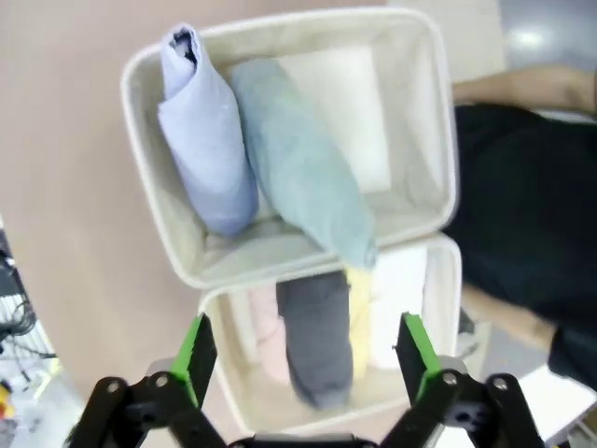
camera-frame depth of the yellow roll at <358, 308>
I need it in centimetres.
I'd estimate 41 centimetres.
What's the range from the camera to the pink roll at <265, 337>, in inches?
The pink roll at <265, 337> sits about 16 inches away.
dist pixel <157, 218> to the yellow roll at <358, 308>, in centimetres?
My estimate is 26 centimetres.
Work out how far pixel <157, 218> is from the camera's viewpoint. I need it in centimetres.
Close to 27 centimetres.
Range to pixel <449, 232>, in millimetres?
502 millimetres or so.
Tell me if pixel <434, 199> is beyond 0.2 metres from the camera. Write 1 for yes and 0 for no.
1
